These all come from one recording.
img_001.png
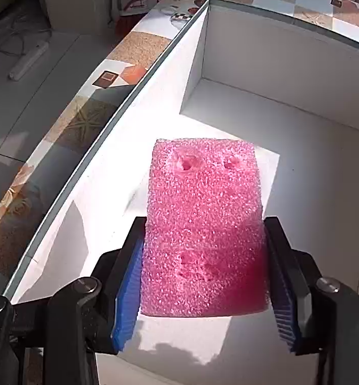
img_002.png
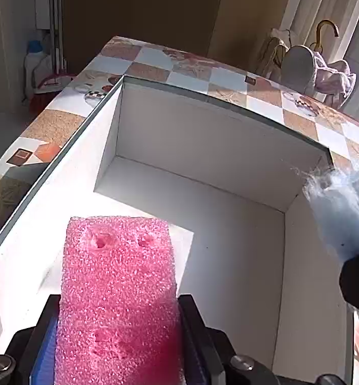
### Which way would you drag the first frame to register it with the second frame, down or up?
Down.

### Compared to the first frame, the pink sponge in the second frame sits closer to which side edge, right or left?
Left.

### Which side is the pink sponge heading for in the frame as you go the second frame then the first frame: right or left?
Right.

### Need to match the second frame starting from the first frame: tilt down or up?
Up.

